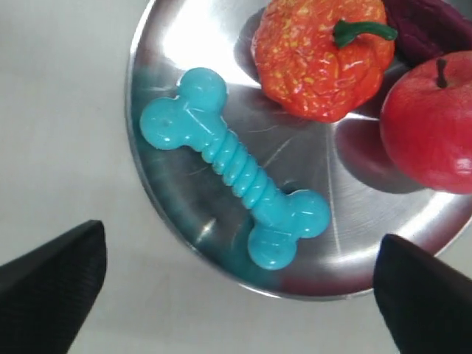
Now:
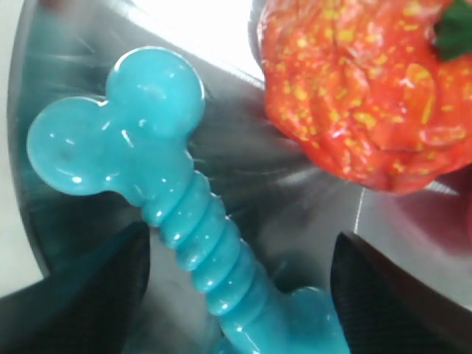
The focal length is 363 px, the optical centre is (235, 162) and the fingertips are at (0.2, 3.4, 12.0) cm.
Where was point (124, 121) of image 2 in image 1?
[188, 105]
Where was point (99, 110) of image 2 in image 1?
[175, 101]
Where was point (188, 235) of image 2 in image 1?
[228, 163]
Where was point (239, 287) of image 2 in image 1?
[259, 188]
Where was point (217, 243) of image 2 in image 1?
[244, 165]
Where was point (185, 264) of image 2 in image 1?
[228, 180]
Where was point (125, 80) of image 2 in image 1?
[187, 85]
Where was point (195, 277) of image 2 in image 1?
[234, 187]
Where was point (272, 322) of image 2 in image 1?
[278, 205]
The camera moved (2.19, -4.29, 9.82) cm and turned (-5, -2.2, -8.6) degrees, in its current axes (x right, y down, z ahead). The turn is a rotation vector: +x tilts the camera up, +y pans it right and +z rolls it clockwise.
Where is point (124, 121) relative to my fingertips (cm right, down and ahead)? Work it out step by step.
Same point in image 1: (188, 105)
Lens distortion: small
Without the rotation = (188, 105) rotated by (5, 2.2, 8.6) degrees = (213, 67)
Disparity in x = 213 - 124 = 89 px
Pixels from centre = 213 - 235 = -22 px
Depth = (focal length · move right - pixels from centre · move ahead) / disparity = (363 · 2.19 - (-22) · 9.82) / 89 = (794.97 - (-216.04)) / 89 = 1011.01 / 89 = 11.4 cm
Right of the camera = (x - centre x) · depth / focal length = (124 - 235) · 11.4 / 363 = -3.5 cm
Down from the camera = (y - centre y) · depth / focal length = (121 - 162) · 11.4 / 363 = -1.3 cm
From the fingertips = (right, down, depth) - fingertips = (-3.5, -1.3, 11.4) - (0.2, 3.4, 12.0) = (-3.7, -4.7, -0.6) cm
If I closed now, would that point be between the fingertips? no
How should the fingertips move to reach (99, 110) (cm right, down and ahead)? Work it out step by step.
Same point in image 1: (175, 101)
Lens distortion: small
Without the rotation = (175, 101) rotated by (5, 2.2, 8.6) degrees = (200, 61)
Disparity in x = 200 - 99 = 101 px
Pixels from centre = 200 - 235 = -35 px
Depth = (focal length · move right - pixels from centre · move ahead) / disparity = (363 · 2.19 - (-35) · 9.82) / 101 = (794.97 - (-343.7)) / 101 = 1138.67 / 101 = 11.3 cm
Right of the camera = (x - centre x) · depth / focal length = (99 - 235) · 11.3 / 363 = -4.2 cm
Down from the camera = (y - centre y) · depth / focal length = (110 - 162) · 11.3 / 363 = -1.6 cm
From the fingertips = (right, down, depth) - fingertips = (-4.2, -1.6, 11.3) - (0.2, 3.4, 12.0) = (-4.4, -5.0, -0.7) cm
If I closed now, would that point be between the fingertips? no
